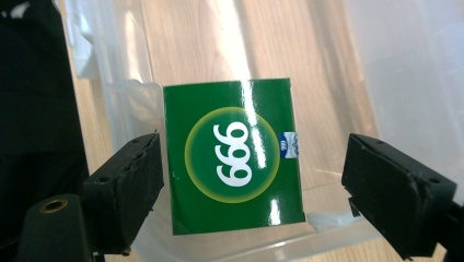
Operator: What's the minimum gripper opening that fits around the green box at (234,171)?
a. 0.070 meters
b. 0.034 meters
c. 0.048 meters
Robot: a.
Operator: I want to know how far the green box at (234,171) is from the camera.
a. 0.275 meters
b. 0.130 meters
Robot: b.
